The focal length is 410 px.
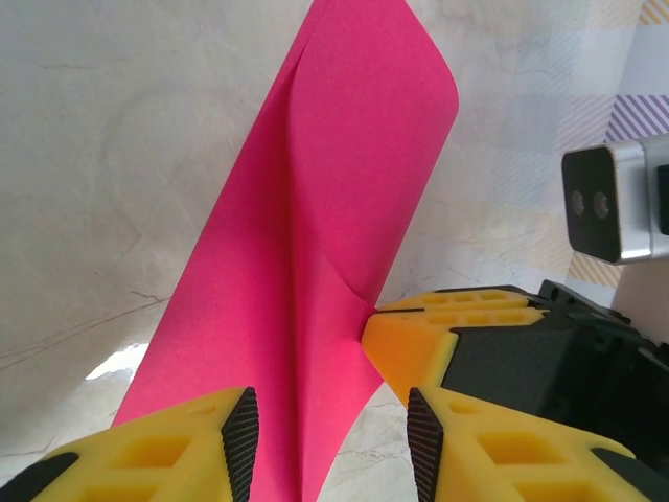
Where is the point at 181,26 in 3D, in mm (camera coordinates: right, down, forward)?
(-32, -49, 89)

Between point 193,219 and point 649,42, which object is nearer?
point 193,219

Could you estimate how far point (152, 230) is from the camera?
0.315 feet

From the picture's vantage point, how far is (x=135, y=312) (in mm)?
98

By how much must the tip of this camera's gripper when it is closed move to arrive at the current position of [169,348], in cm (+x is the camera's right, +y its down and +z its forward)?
(-4.3, -1.0, 1.5)

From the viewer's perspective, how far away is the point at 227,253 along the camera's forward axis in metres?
0.114

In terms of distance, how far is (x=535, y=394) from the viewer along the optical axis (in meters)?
0.132

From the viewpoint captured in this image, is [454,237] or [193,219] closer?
[193,219]

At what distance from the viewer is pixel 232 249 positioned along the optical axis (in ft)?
0.378

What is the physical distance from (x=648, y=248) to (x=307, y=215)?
4.38 inches

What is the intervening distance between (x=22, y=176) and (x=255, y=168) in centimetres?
5.4

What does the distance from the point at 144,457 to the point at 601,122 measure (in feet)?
1.835

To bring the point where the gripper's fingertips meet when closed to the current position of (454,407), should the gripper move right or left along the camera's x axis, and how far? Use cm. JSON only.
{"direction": "right", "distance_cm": 2.3}

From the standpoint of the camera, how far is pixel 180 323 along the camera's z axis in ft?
0.355

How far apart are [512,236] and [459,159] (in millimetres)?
135

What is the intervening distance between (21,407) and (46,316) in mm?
20

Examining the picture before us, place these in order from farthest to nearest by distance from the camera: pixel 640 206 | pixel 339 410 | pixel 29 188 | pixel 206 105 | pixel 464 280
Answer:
pixel 464 280, pixel 339 410, pixel 640 206, pixel 206 105, pixel 29 188

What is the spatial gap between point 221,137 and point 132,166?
0.024m

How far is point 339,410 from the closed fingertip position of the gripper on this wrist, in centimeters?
9.1

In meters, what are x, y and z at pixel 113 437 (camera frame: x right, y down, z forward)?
(-0.036, 0.031, 0.068)

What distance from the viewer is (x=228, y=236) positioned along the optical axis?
113 mm

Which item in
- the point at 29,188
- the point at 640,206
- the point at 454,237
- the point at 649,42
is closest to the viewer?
the point at 29,188

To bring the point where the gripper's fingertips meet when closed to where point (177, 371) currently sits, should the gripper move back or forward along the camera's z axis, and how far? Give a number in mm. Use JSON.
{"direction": "forward", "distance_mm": 19}

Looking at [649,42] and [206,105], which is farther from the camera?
[649,42]

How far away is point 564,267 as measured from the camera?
1.726 feet

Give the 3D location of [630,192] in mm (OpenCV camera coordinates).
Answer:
(99, -19, 132)

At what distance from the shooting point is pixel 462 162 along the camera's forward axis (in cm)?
21.5
